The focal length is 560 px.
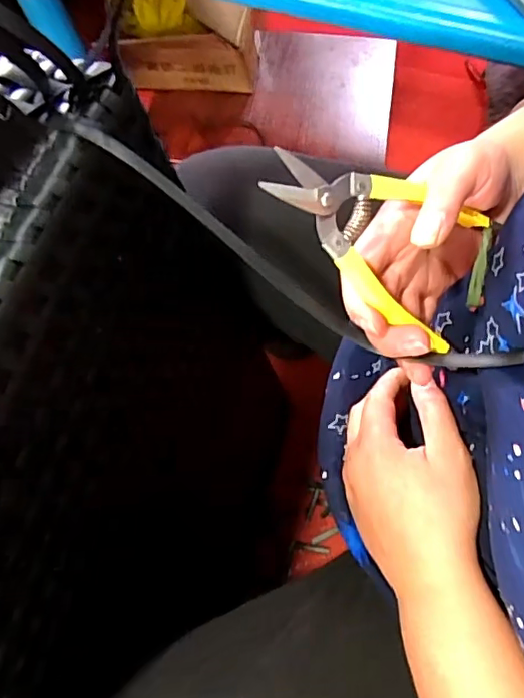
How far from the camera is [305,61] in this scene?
1.207m

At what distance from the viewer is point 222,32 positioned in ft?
3.557

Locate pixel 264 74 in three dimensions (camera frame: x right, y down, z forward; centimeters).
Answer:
(1.6, -62.8, 123.8)

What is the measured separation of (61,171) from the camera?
0.275m

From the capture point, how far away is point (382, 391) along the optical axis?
1.153 feet

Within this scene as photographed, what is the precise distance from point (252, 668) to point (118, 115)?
0.328m

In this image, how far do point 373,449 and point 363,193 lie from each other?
0.478 feet

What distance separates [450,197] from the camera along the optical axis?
0.823 feet

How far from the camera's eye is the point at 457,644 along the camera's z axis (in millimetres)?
271

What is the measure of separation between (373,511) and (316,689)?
120 mm

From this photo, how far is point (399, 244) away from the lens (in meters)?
0.290

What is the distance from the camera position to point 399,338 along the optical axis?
10.64 inches

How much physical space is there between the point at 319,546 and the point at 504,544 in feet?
2.159

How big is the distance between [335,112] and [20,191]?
105.0cm

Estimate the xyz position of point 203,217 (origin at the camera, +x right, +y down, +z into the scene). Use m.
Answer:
(-0.025, -0.067, 0.284)

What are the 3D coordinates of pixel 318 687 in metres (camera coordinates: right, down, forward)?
(0.040, 0.198, 0.360)

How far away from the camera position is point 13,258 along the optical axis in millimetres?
264
